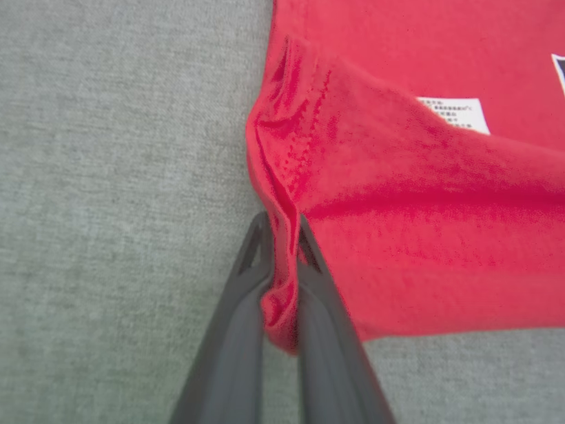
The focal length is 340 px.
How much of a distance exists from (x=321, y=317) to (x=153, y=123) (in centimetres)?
8.7

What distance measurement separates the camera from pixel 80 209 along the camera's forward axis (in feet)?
0.343

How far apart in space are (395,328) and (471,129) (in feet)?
0.260

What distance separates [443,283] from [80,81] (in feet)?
0.476

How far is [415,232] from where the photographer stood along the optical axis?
11.9 cm

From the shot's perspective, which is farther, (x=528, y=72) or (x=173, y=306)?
(x=528, y=72)

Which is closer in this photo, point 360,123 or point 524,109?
point 360,123

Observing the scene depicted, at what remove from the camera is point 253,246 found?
9.1 cm

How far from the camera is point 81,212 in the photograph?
0.104 metres

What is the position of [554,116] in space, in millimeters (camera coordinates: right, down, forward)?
(123, -43, 145)

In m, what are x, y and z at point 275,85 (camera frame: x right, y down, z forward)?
(-0.002, -0.047, 0.124)

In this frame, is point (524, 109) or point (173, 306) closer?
point (173, 306)

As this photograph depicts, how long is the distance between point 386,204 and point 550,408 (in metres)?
0.086

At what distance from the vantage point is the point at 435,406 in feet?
0.340

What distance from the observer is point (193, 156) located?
0.373 feet

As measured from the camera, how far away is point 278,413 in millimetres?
98

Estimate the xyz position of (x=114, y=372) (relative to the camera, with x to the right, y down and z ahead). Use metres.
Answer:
(-0.047, 0.045, 0.095)

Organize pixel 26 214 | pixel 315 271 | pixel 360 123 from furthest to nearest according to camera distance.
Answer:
pixel 360 123
pixel 26 214
pixel 315 271

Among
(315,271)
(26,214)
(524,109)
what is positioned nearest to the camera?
(315,271)

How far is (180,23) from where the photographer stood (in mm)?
132

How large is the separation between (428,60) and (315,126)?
6.9cm

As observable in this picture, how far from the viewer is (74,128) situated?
111mm

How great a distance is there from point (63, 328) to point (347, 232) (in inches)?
3.55
